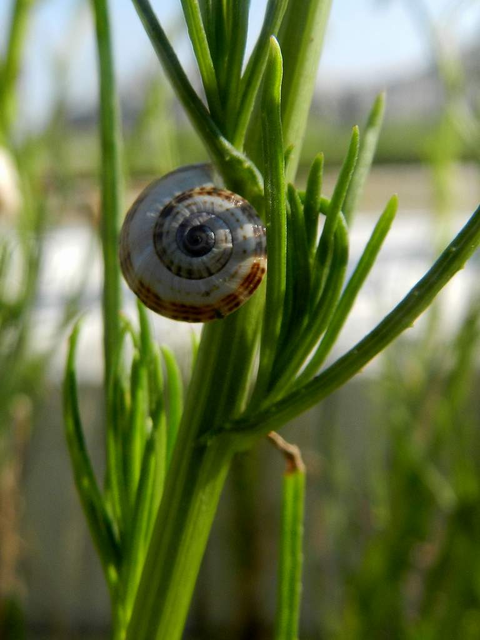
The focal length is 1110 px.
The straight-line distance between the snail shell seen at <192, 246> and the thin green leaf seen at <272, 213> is 1.6cm.
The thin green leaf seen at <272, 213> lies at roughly 8.5cm from the camera.
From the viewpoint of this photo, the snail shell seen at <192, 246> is 10.0cm away.
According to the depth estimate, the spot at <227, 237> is 9.9cm from the camera.
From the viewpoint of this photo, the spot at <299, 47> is 8.9cm away.
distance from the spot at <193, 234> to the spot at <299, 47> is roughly 2.0cm
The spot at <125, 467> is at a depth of 10.4cm.
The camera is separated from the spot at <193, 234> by 10.0cm.
